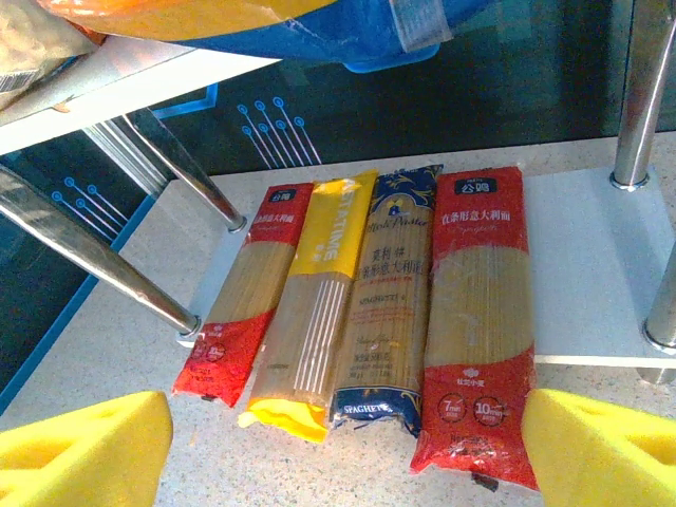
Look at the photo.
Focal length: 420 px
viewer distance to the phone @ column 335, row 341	not visible
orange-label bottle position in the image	not in frame
point column 79, row 116 depth from viewpoint	216 mm
larger camera distance point column 98, row 434 or point column 434, row 138	point column 434, row 138
